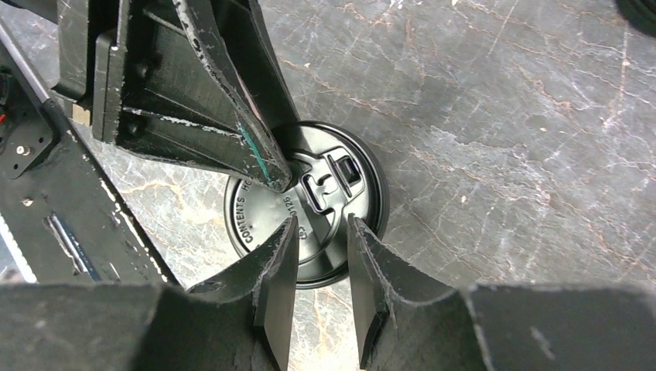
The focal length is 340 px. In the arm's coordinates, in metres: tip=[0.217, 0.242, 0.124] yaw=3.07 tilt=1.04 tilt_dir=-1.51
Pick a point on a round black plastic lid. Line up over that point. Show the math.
Round black plastic lid: at (338, 188)
Going straight down, the gripper lands at: (329, 224)
Gap right in the image ≈ 0.005 m
Gap up in the image ≈ 0.017 m
Image right, in the arm's axes = (cos(yaw), sin(yaw)) = (cos(3.07), sin(3.07)) = (-0.997, 0.072)
Image up, in the arm's axes = (-sin(yaw), cos(yaw)) = (-0.072, -0.997)
Move = gap right × image right + gap up × image up = 0.005 × (-0.997, 0.072) + 0.017 × (-0.072, -0.997) = (-0.006, -0.017) m
Target = tip + move = (0.217, 0.242) + (-0.006, -0.017) = (0.211, 0.225) m
Length of the move = √((-0.006)² + (-0.017)²) = 0.018 m
Lined up before moving (within 0.02 m)? 0.018 < 0.02, so yes
